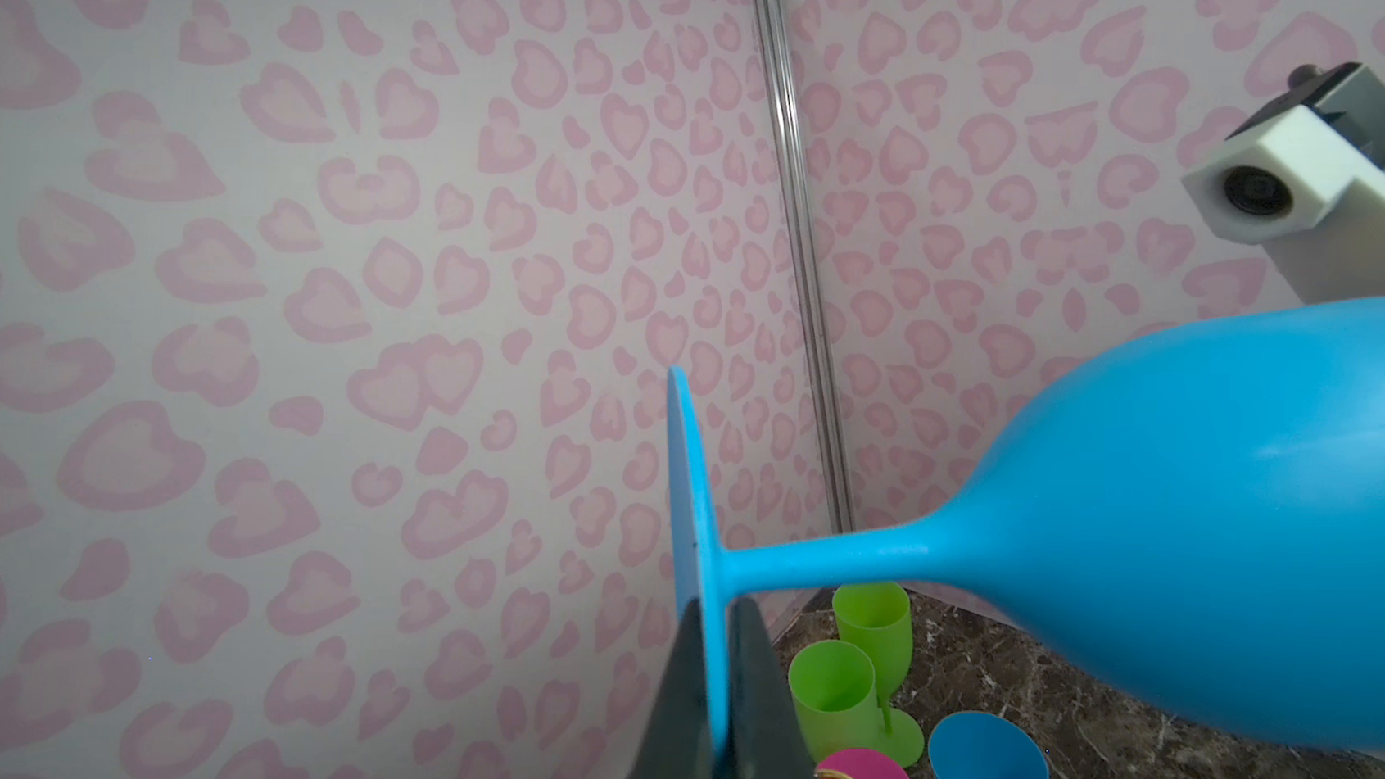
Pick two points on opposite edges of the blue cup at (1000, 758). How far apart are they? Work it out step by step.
Real size ≈ 8.7 cm
Endpoints: (929, 758), (1044, 758)
Apparent size = 1044 - 929 = 115 px
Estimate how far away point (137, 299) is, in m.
0.40
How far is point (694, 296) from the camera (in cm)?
77.8
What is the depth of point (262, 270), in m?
0.45
